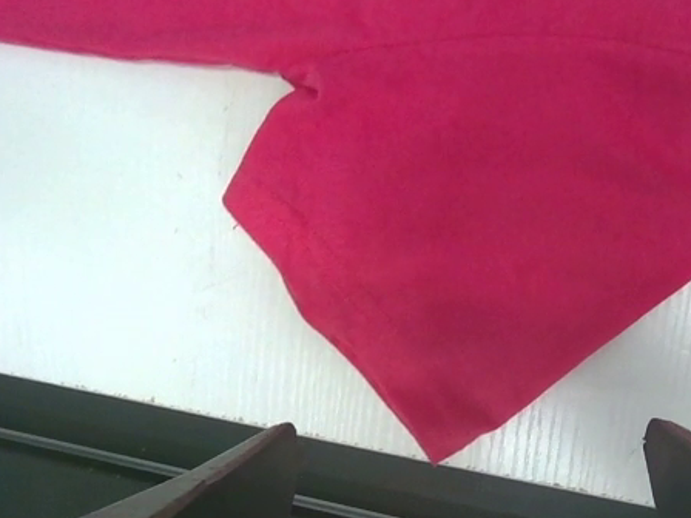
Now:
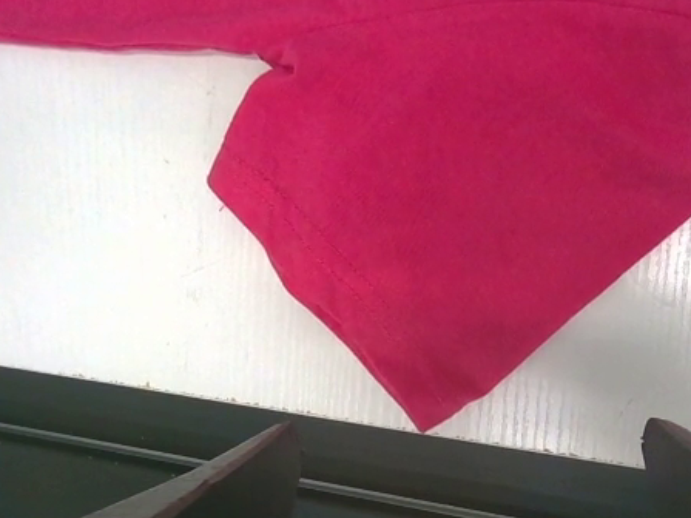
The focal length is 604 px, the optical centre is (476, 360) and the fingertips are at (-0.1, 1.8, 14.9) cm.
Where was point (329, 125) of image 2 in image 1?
[352, 151]
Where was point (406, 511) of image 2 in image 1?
out of view
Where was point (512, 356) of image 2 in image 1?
[529, 391]
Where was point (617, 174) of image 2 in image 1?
[643, 215]
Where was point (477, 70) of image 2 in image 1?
[506, 103]
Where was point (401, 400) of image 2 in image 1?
[414, 431]
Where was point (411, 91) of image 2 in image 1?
[437, 121]
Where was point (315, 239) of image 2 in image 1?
[333, 266]
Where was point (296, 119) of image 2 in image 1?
[319, 143]
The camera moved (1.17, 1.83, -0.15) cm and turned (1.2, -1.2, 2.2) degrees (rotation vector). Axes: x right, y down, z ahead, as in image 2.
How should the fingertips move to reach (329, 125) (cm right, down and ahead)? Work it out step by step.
Match in image 1: (352, 151)
Lens distortion: small
Corrected for the turn = (352, 151) rotated by (-1.2, 1.2, -2.2) degrees = (358, 171)
Shift in y = 171 - 125 = 46 px
Pixels from centre = 171 - 360 = -189 px
Depth = (focal length * move down - pixels from centre * move ahead) / shift = (604 * 1.83 - (-189) * (-0.15)) / 46 = (1105.32 - 28.35) / 46 = 1076.97 / 46 = 23.4 cm
Right of the camera = (x - centre x) * depth / focal length = (329 - 476) * 23.4 / 604 = -5.7 cm
Down from the camera = (y - centre y) * depth / focal length = (125 - 360) * 23.4 / 604 = -9.1 cm
From the fingertips = (right, down, depth) - fingertips = (-5.7, -9.1, 23.4) - (-0.1, 1.8, 14.9) = (-5.6, -10.9, 8.5) cm
Between the fingers? no
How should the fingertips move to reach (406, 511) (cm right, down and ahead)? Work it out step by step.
Match in image 1: out of view, so can't triangulate
Estimated depth ≈ 26.8 cm
Right of the camera = (x - centre x) * depth / focal length = (406 - 476) * 26.8 / 604 = -3.1 cm
Down from the camera = (y - centre y) * depth / focal length = (511 - 360) * 26.8 / 604 = 6.7 cm
From the fingertips = (right, down, depth) - fingertips = (-3.1, 6.7, 26.8) - (-0.1, 1.8, 14.9) = (-3.0, 4.9, 11.9) cm
Between the fingers? no
